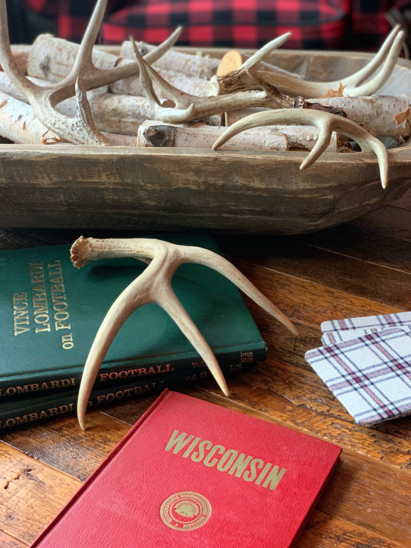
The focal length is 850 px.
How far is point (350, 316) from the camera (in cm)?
92.2
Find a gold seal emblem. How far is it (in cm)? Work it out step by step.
Location: (185, 510)
Opposite edges: (160, 514), (210, 508)
Size in pixels = √((210 − 160)² + (514 − 508)²) = 50 px
Actual size ≈ 4.1 cm
Distance from the camera = focal length × actual size / size in pixels = 850 × 4.1 / 50 = 69.7 cm
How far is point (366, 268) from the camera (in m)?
1.014
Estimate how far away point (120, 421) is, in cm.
79.4
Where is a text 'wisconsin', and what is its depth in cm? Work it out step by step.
Location: (225, 459)
Opposite edges: (169, 439), (280, 479)
Size in pixels = √((280 − 169)² + (479 − 439)²) = 118 px
Actual size ≈ 10.2 cm
Distance from the camera = focal length × actual size / size in pixels = 850 × 10.2 / 118 = 73.5 cm
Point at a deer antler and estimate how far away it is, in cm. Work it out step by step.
Location: (158, 295)
Opposite edges: (111, 306), (249, 280)
Size in pixels = √((249 − 111)² + (306 − 280)²) = 140 px
Actual size ≈ 14.0 cm
Distance from the camera = focal length × actual size / size in pixels = 850 × 14.0 / 140 = 85.0 cm
